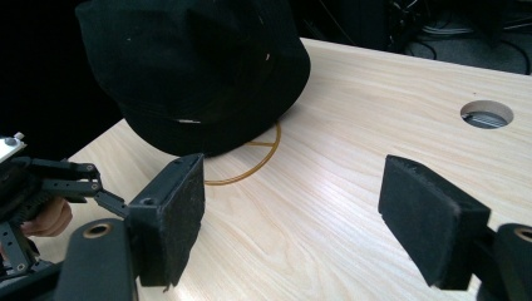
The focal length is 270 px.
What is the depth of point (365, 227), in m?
0.274
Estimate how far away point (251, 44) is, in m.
0.266
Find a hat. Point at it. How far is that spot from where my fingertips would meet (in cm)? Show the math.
Where the fingertips would meet: pixel (287, 166), depth ≈ 11.2 cm
Hat: pixel (195, 69), depth ≈ 24.5 cm
Forward = object depth - fingertip depth = 24.5 - 11.2 = 13.3 cm
Right of the fingertips ≈ -7.2 cm
Down from the fingertips ≈ -7.9 cm
Straight-line distance = √(forward² + right² + down²) = √(13.3² + (-7.2)² + (-7.9)²) = 17.1 cm
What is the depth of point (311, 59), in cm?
50.7
